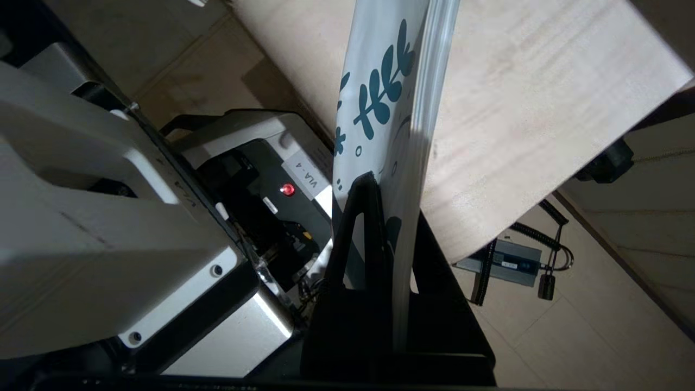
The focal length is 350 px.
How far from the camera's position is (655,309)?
94.9 centimetres

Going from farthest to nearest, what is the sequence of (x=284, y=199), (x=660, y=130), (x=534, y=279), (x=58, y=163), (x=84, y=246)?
(x=534, y=279) → (x=284, y=199) → (x=660, y=130) → (x=58, y=163) → (x=84, y=246)

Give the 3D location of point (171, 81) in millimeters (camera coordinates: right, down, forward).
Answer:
(-543, -353, 1071)

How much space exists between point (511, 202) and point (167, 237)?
228 millimetres

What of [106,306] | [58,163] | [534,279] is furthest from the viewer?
[534,279]

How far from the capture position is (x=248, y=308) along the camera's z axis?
1.038 ft

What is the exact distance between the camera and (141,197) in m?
0.314

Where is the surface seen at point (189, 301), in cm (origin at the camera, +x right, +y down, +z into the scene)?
(-14.7, 9.8, 32.3)

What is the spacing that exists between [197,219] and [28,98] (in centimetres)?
13.9

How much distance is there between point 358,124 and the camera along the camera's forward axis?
12.6 centimetres

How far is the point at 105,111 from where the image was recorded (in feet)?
0.982

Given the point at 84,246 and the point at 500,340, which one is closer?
the point at 84,246

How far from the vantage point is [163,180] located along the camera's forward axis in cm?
30.4

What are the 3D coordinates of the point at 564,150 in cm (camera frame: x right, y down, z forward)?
(14.2, -3.0, 22.7)

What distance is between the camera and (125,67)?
3.574ft

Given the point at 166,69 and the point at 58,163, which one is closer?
the point at 58,163

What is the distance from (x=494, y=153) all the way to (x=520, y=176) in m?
0.023

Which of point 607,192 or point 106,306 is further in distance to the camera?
point 607,192

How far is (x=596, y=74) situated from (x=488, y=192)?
0.351ft

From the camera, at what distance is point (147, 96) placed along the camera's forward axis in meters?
1.076

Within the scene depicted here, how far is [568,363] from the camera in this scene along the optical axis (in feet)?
3.117

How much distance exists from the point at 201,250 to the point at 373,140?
0.209m

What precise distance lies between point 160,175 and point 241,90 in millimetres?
820
